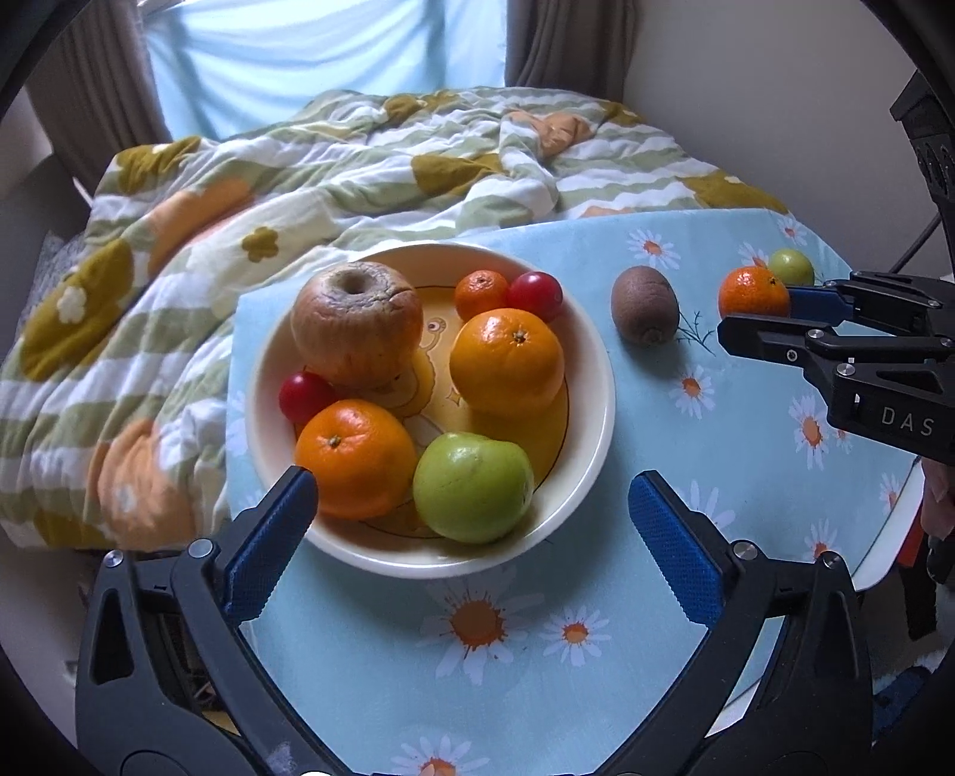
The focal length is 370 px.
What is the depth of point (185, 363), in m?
0.43
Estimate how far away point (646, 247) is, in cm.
29.1
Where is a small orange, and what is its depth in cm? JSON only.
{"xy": [356, 448], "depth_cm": 14.5}
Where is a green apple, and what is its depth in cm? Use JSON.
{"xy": [472, 489], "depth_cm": 13.5}
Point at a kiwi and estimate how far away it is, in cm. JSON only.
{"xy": [644, 311], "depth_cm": 21.3}
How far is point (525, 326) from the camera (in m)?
0.17
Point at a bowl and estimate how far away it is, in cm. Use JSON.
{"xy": [565, 443], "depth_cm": 18.9}
